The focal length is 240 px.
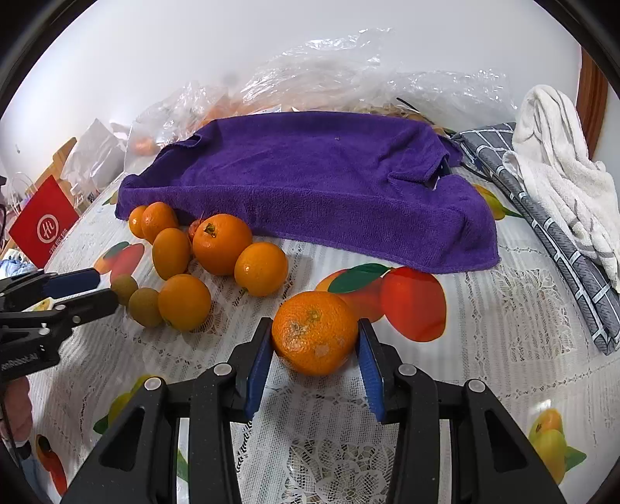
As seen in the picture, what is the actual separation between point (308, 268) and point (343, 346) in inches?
2.65

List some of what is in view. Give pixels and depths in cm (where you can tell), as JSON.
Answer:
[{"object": "blemished round orange", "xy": [315, 332], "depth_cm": 9.8}, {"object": "purple terry towel", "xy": [310, 182]}]

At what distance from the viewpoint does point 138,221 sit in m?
0.178

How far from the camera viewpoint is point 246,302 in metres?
0.143

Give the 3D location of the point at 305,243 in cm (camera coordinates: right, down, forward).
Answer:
(-0.6, -1.5, 17.0)

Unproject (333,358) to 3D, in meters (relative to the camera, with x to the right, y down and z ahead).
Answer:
(0.008, 0.040, 0.097)

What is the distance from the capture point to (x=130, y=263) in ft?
0.574

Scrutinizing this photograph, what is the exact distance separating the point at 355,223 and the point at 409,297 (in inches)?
2.27

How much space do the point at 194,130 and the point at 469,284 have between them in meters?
0.415

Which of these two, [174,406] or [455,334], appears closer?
[174,406]

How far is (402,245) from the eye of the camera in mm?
147

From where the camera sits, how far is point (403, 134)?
247 millimetres

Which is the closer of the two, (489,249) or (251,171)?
(489,249)

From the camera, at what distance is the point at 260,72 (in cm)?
31.4

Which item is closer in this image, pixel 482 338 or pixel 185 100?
pixel 482 338

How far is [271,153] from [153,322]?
22.6cm

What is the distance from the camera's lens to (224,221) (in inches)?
5.61

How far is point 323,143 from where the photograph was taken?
272mm
